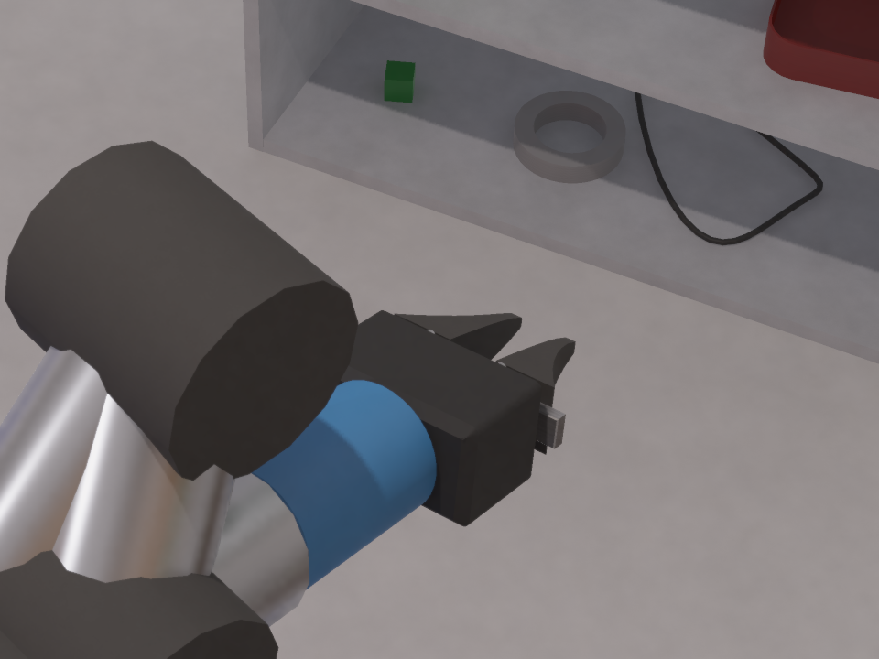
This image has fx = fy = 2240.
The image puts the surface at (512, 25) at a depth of 209 cm.
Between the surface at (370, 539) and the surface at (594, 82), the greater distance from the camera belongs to the surface at (594, 82).
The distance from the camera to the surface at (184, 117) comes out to 237 cm.
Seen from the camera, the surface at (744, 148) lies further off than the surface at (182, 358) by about 167 cm.
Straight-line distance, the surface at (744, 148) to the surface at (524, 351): 150 cm.
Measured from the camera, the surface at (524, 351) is 88 cm away.
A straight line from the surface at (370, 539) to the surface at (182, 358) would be 16 cm long.
